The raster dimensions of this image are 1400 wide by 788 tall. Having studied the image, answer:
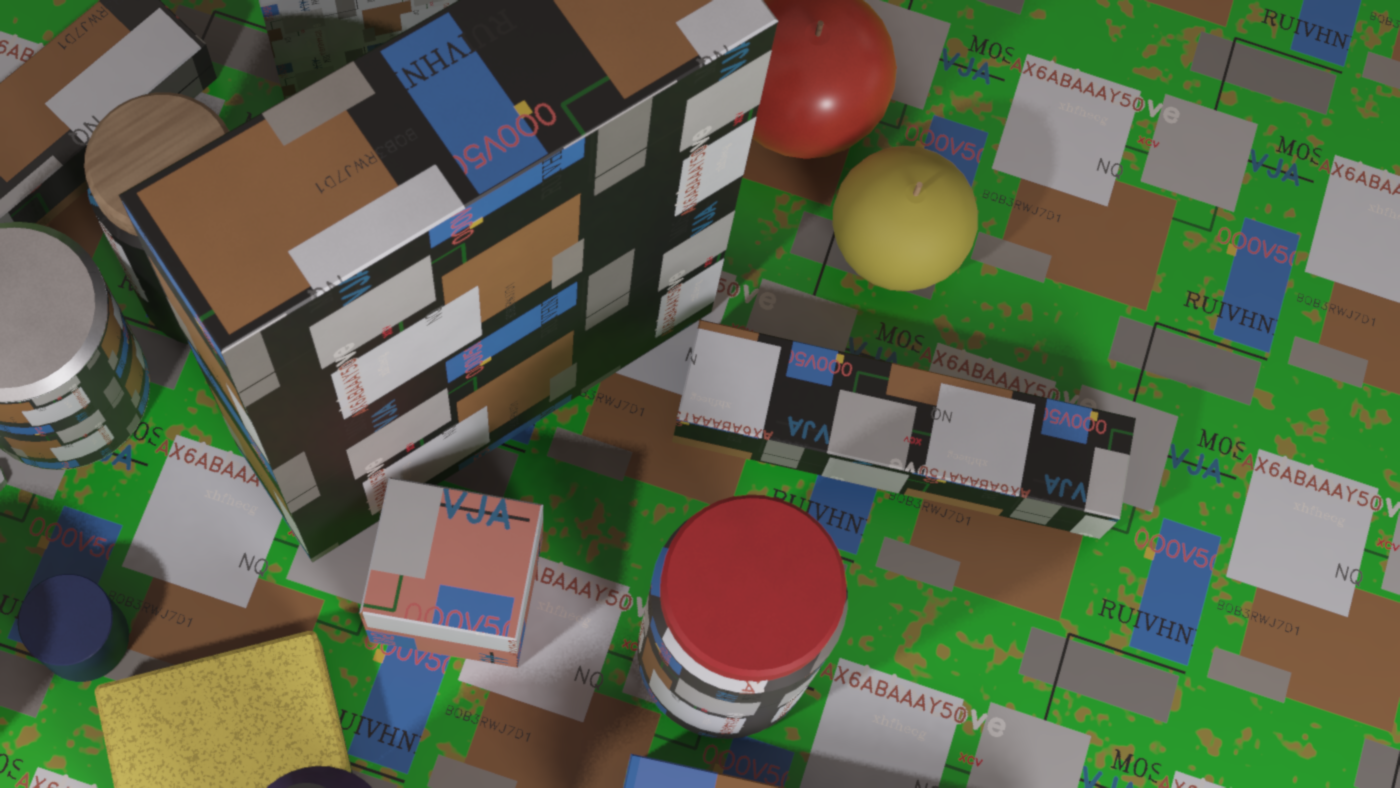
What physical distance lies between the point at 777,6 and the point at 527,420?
211mm

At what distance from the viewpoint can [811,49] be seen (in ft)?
3.181

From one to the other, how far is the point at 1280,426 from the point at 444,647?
386 mm

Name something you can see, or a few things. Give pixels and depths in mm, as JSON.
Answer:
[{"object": "cylinder", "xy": [73, 627], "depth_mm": 907}, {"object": "box", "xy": [452, 572], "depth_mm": 902}]

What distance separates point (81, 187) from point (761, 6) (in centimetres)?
39.9

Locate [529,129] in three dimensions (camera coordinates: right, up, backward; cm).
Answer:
(-5.4, 8.4, -71.2)

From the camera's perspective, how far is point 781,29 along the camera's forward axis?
973 mm

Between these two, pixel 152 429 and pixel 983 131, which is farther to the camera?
pixel 983 131

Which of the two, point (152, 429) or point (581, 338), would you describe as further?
point (152, 429)

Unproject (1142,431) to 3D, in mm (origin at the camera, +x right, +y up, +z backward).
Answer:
(198, -17, -1006)

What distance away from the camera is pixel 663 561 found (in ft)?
2.769

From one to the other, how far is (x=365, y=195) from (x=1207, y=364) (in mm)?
462

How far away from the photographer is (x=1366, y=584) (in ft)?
3.255

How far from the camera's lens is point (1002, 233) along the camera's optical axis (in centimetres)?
102.9

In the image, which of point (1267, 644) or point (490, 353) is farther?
point (1267, 644)

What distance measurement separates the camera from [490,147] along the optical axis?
70.9 centimetres

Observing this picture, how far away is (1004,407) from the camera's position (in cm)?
96.5

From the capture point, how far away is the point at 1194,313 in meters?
1.024
